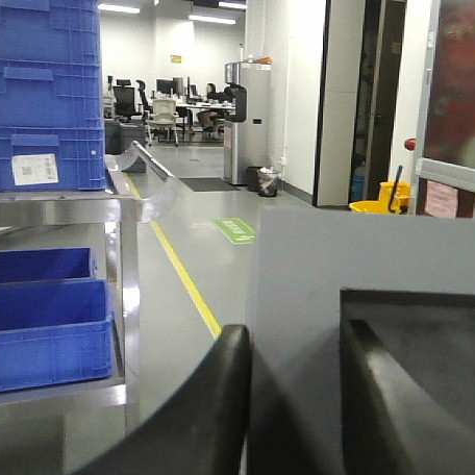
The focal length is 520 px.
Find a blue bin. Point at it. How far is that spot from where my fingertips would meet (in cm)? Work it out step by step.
Where the fingertips would meet: at (296, 357), depth ≈ 12.0 cm
Blue bin: at (73, 151), depth ≈ 133.1 cm
Ahead = object depth − fingertip depth = 133.1 − 12.0 = 121.1 cm
Right of the fingertips ≈ -56.8 cm
Down from the fingertips ≈ -22.8 cm
Total distance = √(ahead² + right² + down²) = √(121.1² + (-56.8)² + (-22.8)²) = 135.7 cm
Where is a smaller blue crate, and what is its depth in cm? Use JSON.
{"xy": [41, 333], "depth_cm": 128.0}
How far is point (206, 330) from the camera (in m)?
2.467
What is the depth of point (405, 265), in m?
0.130
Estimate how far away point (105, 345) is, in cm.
135.1
